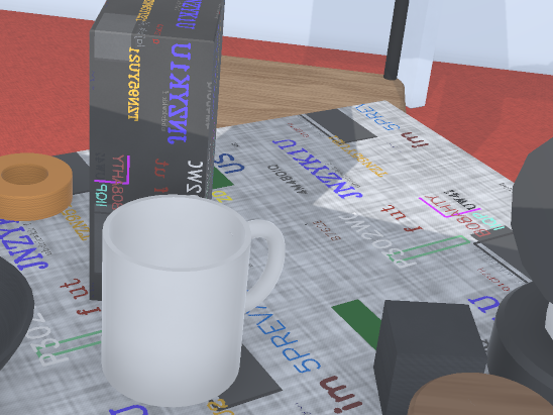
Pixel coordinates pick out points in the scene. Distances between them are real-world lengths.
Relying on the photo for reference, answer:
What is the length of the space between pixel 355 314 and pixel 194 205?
0.13 metres

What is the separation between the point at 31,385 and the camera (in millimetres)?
516

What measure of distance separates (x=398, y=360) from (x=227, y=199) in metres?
0.25

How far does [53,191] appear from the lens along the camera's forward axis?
2.158 ft

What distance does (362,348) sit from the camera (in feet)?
1.87

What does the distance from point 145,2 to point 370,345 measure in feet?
0.78

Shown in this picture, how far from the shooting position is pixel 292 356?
557mm

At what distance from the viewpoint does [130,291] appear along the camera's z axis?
0.48 metres

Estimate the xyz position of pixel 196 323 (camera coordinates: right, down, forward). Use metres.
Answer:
(-0.040, 0.058, 0.488)

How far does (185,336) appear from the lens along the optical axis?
490mm

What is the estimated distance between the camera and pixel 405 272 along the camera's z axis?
0.65 m

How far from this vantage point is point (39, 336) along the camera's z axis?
21.72 inches

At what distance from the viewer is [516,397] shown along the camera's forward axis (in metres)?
0.39

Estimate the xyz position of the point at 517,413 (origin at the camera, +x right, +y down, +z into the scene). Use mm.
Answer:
(93, 80, 379)

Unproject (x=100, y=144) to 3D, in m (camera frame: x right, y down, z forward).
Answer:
(-0.097, -0.034, 0.534)
